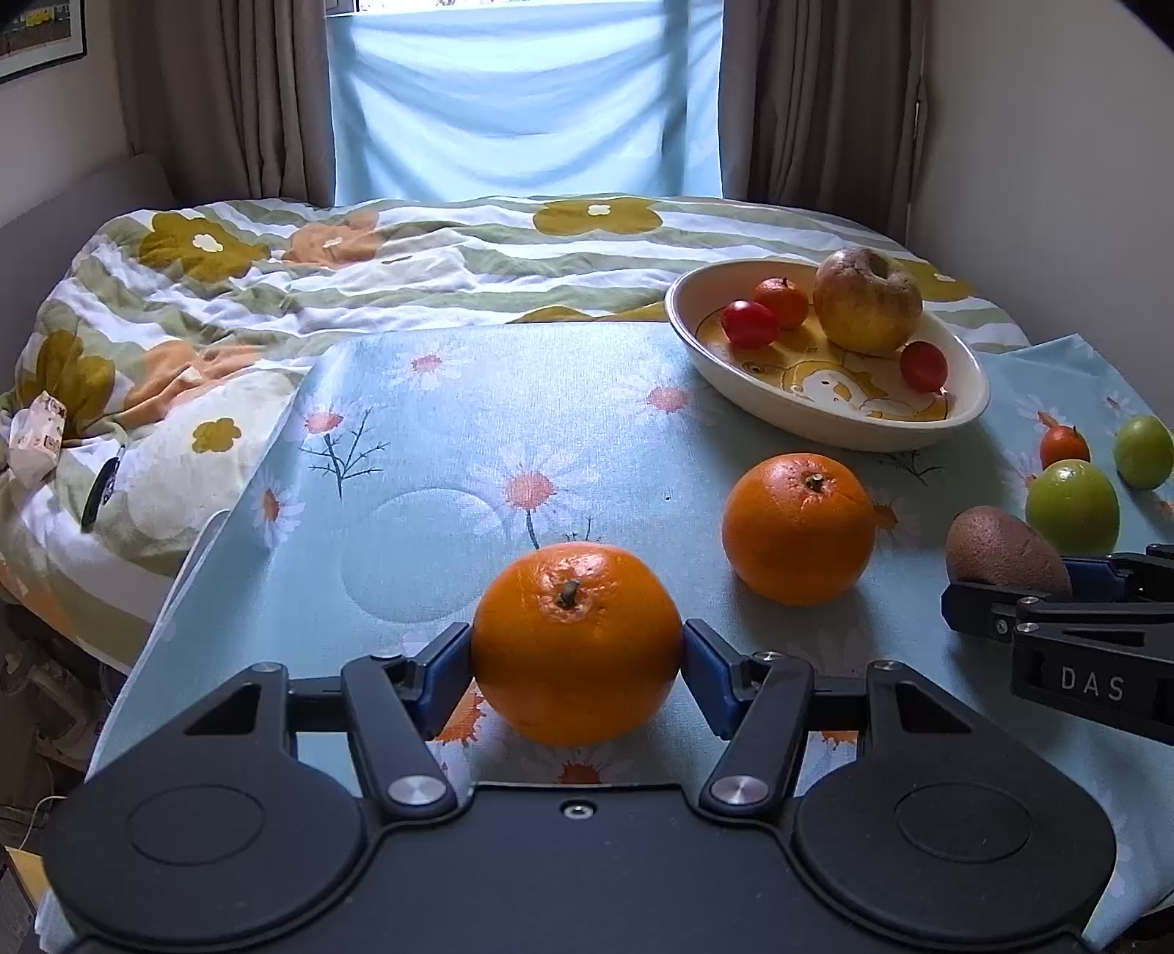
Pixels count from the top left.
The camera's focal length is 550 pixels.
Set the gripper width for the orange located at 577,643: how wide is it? ~5.3 cm
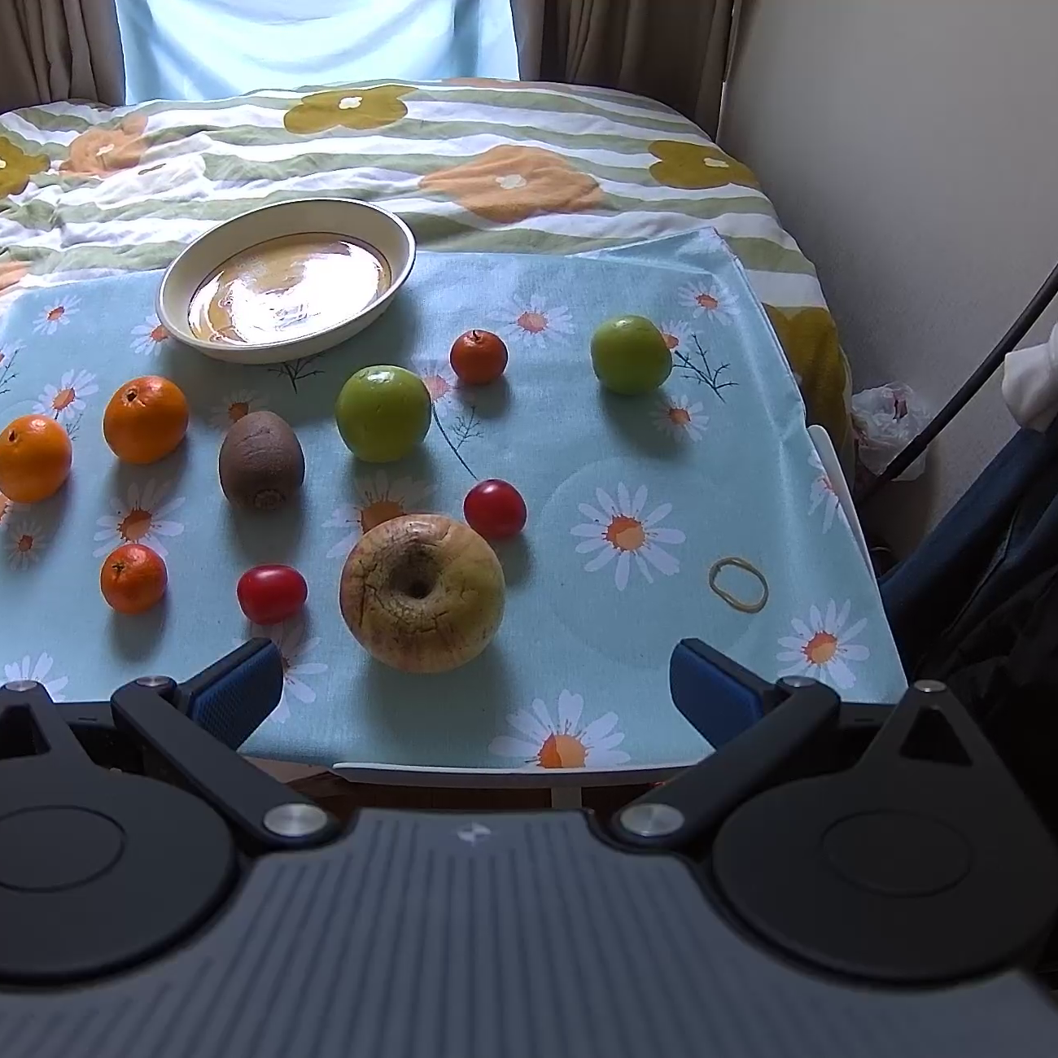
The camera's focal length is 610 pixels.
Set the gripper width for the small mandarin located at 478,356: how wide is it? ~3.7 cm
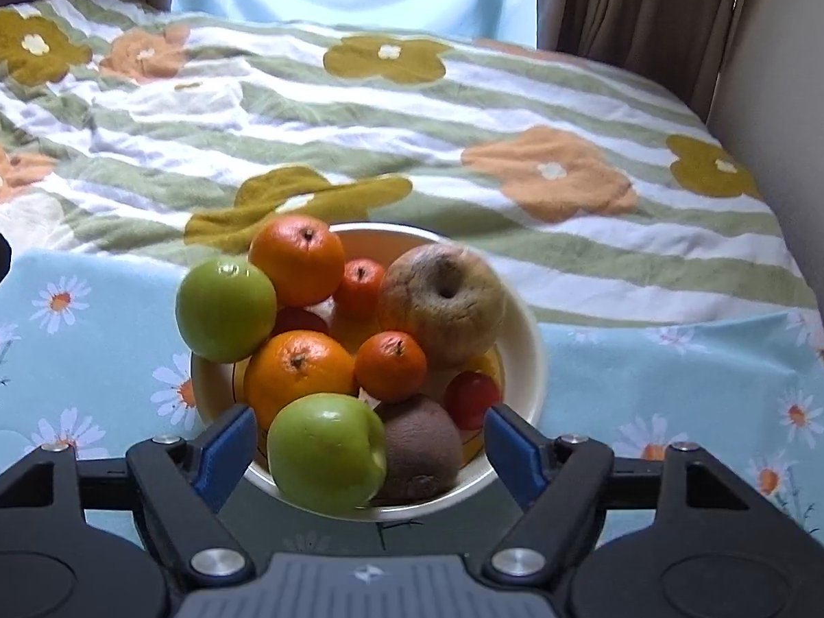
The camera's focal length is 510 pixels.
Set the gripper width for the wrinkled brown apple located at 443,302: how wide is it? ~7.2 cm
